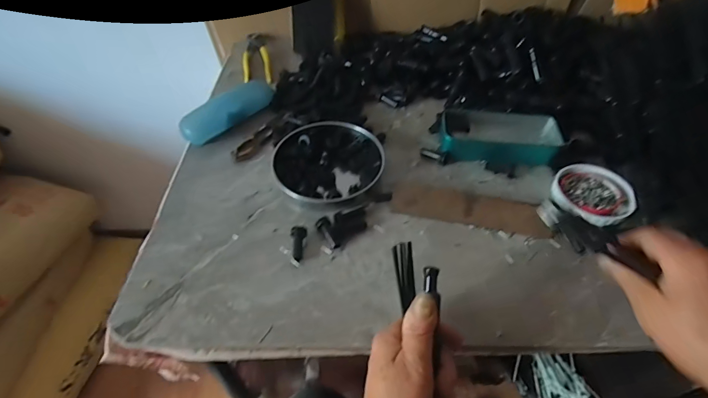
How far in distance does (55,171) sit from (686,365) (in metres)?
1.459

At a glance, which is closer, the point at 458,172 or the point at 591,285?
the point at 591,285

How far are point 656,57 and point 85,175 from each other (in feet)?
4.924

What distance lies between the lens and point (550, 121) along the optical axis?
53.0cm

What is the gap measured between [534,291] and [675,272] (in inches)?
5.34

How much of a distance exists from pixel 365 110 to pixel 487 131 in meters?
0.184

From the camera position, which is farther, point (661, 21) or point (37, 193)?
point (37, 193)

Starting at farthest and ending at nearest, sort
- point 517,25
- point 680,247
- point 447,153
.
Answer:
point 517,25
point 447,153
point 680,247

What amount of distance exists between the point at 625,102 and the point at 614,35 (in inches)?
7.70

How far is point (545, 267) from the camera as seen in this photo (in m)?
0.408

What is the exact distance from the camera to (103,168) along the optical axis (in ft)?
4.296

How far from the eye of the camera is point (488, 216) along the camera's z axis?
0.444 metres

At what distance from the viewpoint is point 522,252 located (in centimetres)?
42.0

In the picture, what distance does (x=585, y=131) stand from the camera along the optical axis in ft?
1.784

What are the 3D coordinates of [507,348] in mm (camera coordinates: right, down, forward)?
(143, 139, 353)

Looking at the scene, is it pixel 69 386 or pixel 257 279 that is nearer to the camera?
pixel 257 279

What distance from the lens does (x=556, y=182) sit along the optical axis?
47.2 centimetres

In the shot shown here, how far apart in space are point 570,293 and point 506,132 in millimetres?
246

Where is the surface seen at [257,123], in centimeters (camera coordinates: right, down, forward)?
(-14.9, -11.7, 59.0)

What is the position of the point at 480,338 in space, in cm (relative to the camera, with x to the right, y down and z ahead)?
(11.8, 12.9, 35.4)

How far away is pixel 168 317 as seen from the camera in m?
0.374

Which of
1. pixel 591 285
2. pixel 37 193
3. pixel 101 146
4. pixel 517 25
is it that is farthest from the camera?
pixel 101 146

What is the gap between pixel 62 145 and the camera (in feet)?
3.886
